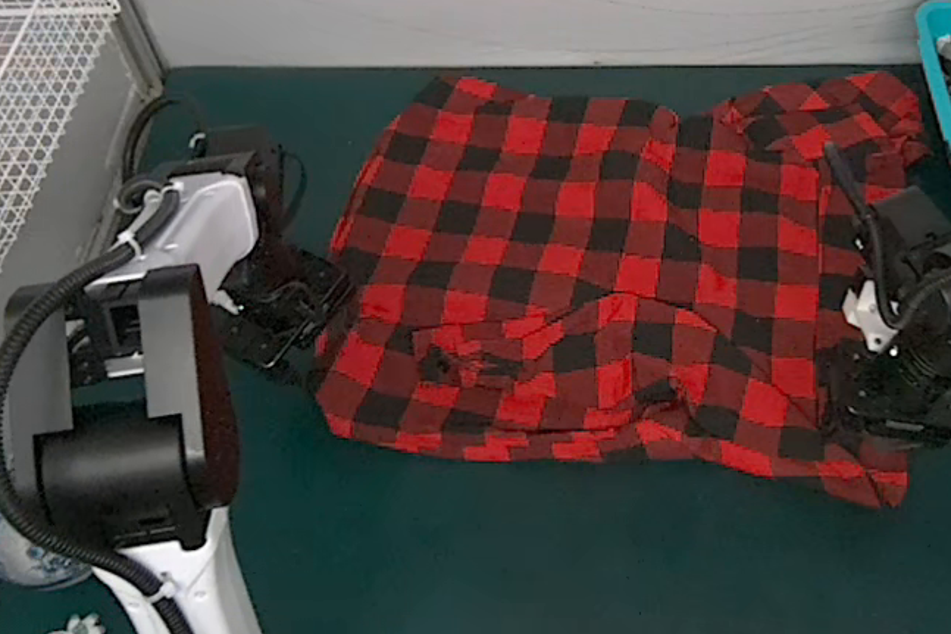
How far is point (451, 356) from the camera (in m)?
0.966
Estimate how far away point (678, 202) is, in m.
1.133
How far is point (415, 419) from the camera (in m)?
0.955
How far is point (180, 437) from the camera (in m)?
0.531
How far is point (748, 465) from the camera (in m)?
0.933
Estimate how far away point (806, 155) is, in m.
1.169
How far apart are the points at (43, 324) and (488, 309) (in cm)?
53.7
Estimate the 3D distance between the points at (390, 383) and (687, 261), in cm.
30.3
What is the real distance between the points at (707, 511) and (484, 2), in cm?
59.9
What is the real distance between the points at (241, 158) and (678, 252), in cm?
45.3
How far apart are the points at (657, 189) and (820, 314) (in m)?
0.210
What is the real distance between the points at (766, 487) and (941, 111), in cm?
41.5
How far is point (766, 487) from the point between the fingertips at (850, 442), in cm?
8.2
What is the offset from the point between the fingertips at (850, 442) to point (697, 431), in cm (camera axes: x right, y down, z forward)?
-12.6, -0.3, 2.4
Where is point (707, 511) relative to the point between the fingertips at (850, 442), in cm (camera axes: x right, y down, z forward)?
-11.8, 6.4, 1.8
